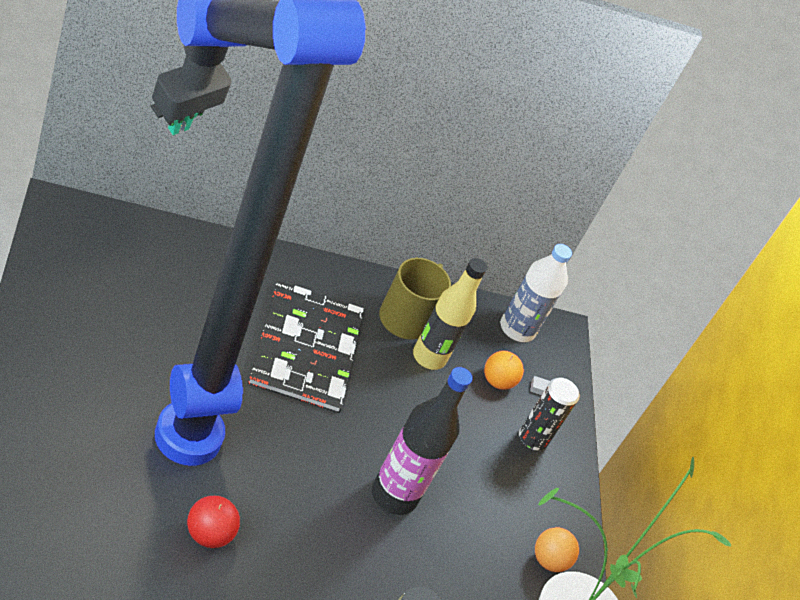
What's the z-distance of the can at pixel column 549, row 414 from the camera? (Unit: m)
2.40 metres
How far away from the viewer does the ball at pixel column 556, row 549 sit? (Unit: m)
2.27 metres
Which is closer to the camera if you compare point column 314, row 94 and the bottle at pixel column 421, row 448?
Point column 314, row 94
What is the true 3D distance from point column 278, row 342 to the bottle at pixel column 421, row 448? (Unit: m)
0.37 metres
What margin of depth does point column 61, row 256 have over point column 221, row 341? (Unit: m)
0.35 metres
